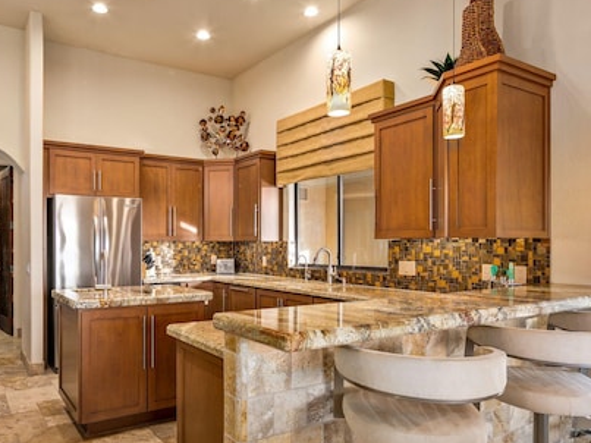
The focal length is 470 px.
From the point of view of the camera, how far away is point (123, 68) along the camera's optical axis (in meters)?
5.81

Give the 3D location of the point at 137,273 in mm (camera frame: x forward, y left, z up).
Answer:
(5019, 1762, -578)

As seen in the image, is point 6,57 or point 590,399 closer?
point 590,399

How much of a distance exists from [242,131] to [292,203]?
149 centimetres

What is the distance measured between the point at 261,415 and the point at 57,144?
4221 mm

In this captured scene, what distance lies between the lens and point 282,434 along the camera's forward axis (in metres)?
1.70

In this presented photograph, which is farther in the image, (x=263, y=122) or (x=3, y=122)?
(x=263, y=122)

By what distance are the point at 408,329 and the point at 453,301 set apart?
2.44ft

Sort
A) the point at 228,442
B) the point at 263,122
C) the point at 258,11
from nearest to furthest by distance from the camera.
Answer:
the point at 228,442, the point at 258,11, the point at 263,122

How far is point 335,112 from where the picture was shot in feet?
8.24

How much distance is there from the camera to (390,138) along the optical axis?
3.92 metres

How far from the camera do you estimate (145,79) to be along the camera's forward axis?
599 cm

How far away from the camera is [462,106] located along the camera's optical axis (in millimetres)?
2656

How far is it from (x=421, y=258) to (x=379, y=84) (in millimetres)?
1606

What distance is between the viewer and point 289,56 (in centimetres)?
566

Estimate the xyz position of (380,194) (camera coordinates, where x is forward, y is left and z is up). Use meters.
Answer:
(3.99, -0.68, 0.22)

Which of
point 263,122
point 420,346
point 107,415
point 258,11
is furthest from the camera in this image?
point 263,122

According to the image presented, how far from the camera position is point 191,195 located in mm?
5880

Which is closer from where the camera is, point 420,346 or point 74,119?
point 420,346

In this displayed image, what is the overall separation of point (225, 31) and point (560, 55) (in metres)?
3.32

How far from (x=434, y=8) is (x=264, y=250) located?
3094 mm

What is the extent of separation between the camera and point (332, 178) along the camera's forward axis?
502 cm

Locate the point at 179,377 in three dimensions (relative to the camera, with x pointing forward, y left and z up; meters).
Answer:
(2.24, 0.58, -0.77)
